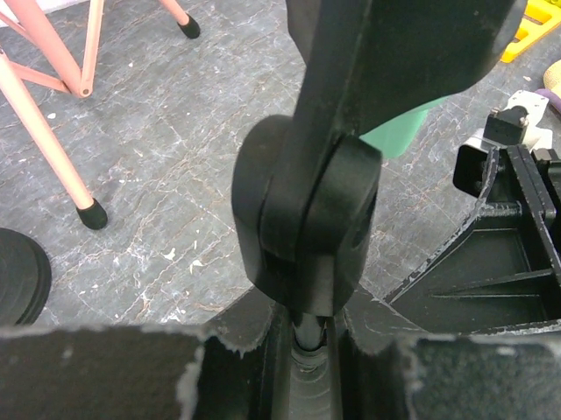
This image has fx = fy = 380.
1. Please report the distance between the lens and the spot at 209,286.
roughly 0.331 meters
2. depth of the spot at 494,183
roughly 0.175 meters
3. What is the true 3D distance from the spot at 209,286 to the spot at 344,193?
roughly 0.285 meters
